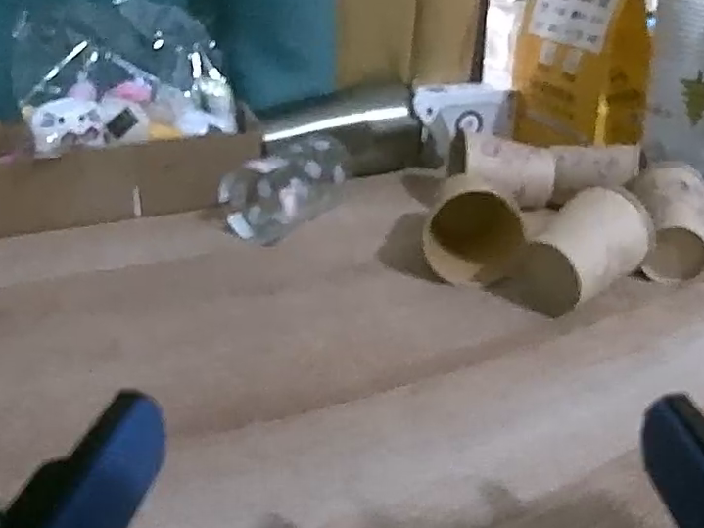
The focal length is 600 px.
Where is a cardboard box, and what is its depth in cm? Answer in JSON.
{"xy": [155, 178], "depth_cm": 46.9}
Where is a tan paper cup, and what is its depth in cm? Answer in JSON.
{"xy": [672, 191], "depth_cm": 42.8}
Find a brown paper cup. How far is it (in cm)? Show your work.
Location: (476, 235)
Opposite edges: (454, 284), (494, 187)
Size in pixels = sqrt((494 - 454)^2 + (284 - 187)^2) = 105 px
Physical size: about 7.3 cm
Depth = focal length * physical size / size in pixels = 600 * 7.3 / 105 = 41.7 cm
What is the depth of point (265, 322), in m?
0.361
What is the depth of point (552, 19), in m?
0.577
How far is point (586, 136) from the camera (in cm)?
55.6
